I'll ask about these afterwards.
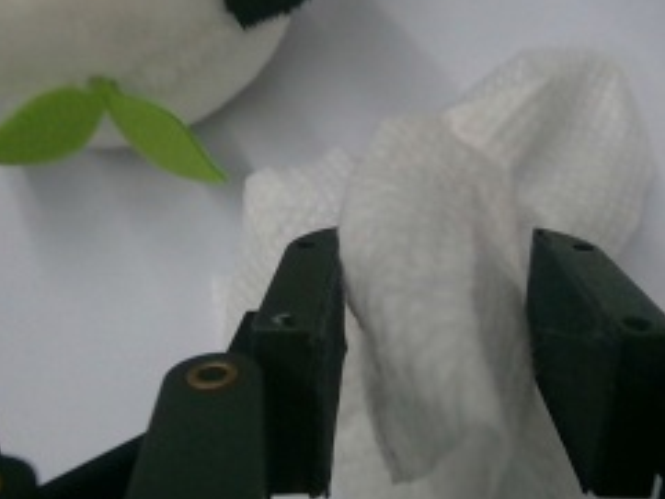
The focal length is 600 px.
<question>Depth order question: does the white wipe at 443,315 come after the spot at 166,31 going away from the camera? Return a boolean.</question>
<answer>False</answer>
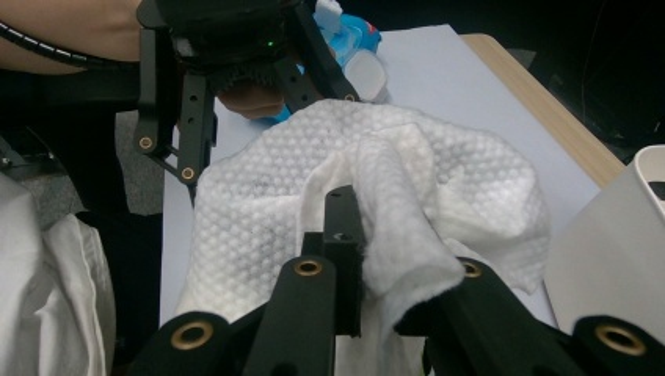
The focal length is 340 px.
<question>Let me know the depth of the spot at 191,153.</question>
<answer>Approximately 155 millimeters</answer>
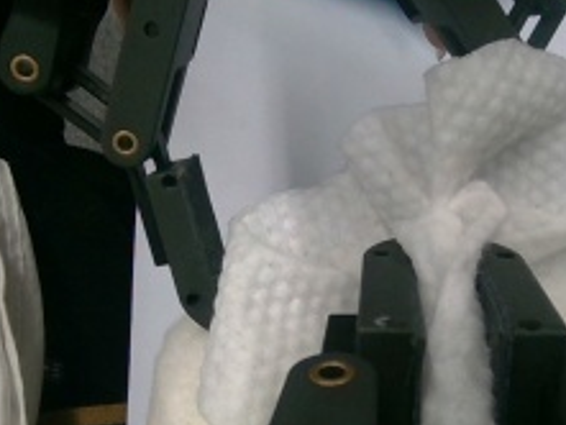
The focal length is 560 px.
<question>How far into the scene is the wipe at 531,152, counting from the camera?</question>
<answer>Approximately 93 millimeters</answer>
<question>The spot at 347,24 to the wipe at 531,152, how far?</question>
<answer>Approximately 286 millimeters</answer>
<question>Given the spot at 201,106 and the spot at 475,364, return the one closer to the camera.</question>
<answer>The spot at 475,364</answer>
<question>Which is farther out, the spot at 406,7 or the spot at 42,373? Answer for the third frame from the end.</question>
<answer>The spot at 406,7</answer>
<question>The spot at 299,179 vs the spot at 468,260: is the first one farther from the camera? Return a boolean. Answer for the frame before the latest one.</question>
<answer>True</answer>
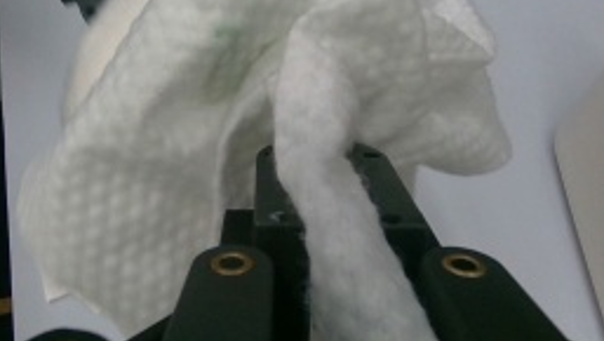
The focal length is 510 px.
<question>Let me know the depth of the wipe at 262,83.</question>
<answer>Approximately 105 millimeters</answer>
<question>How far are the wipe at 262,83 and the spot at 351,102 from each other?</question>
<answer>Approximately 21 millimeters</answer>
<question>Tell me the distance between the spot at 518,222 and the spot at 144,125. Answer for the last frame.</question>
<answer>Approximately 292 millimeters</answer>
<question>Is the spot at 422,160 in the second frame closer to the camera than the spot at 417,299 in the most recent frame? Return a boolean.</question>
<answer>False</answer>
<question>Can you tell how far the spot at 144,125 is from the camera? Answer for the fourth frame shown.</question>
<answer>Approximately 103 millimeters</answer>
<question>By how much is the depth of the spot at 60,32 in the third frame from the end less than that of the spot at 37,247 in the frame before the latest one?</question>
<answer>125 millimeters</answer>
